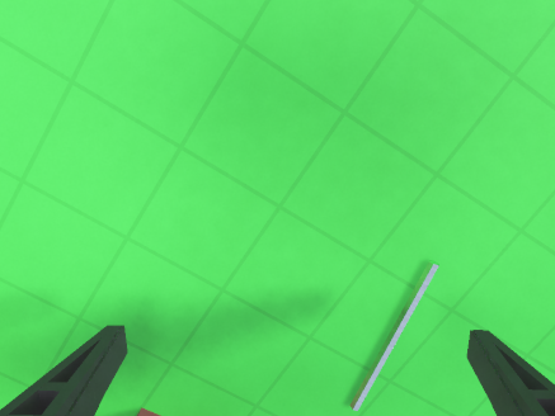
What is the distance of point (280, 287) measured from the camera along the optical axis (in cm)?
13.8

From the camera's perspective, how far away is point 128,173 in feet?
0.413

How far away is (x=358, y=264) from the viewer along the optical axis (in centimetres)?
13.6

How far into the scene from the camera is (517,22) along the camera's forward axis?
0.370 feet

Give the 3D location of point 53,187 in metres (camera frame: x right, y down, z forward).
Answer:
(-0.060, -0.006, 0.127)

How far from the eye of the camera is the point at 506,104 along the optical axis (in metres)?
0.120

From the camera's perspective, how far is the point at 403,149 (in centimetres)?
12.4

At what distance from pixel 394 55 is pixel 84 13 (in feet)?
0.247

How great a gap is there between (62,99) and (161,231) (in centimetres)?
4.2

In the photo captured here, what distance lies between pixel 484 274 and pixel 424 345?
29 millimetres

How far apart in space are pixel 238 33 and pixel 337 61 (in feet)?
0.083

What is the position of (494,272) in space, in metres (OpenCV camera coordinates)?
(0.063, 0.019, 0.137)

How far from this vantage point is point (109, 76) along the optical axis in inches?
4.62

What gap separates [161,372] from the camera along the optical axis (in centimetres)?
14.8

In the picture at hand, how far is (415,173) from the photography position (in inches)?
4.96

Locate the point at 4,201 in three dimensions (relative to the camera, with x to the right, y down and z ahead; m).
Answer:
(-0.073, -0.002, 0.129)
